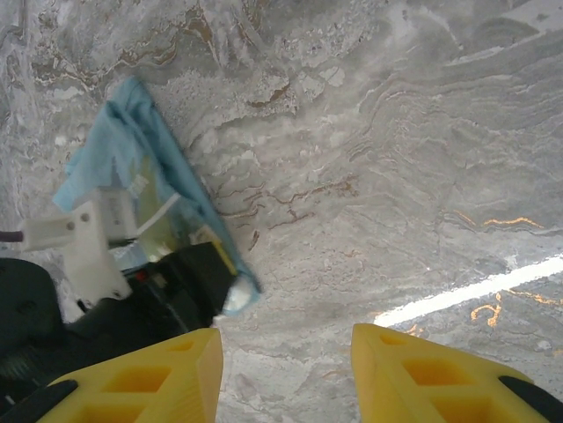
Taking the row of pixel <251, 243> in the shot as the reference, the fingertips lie below it.
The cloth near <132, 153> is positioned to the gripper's left.
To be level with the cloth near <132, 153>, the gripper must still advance 9.9 inches.
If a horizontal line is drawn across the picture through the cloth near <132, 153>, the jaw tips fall below it.
